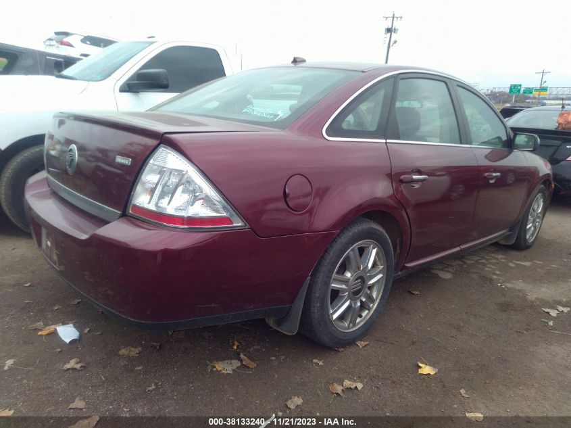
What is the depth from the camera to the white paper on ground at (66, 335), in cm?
252.7
